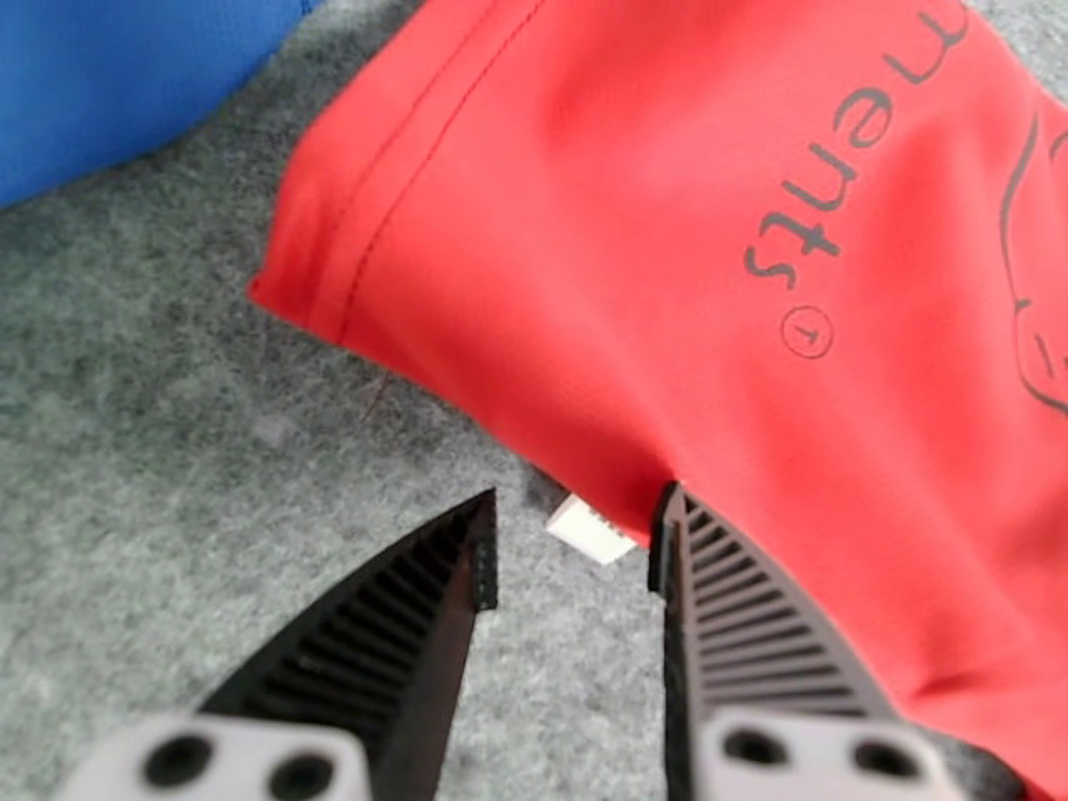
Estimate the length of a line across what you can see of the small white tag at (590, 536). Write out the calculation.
Real span ≈ 1.6 cm
Edges: (557, 509), (617, 558)
Span in pixels = √((617 − 557)² + (558 − 509)²) = 77 px
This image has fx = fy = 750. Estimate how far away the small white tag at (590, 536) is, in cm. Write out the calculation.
Distance from the camera = focal length × real span ÷ span in pixels = 750 × 1.6 ÷ 77 = 15.6 cm
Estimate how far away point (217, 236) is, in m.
0.144
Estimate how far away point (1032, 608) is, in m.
0.150
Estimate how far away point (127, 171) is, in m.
0.143
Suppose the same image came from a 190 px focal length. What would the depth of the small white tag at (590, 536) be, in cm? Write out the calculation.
Distance from the camera = focal length × real span ÷ span in pixels = 190 × 1.6 ÷ 77 = 3.9 cm
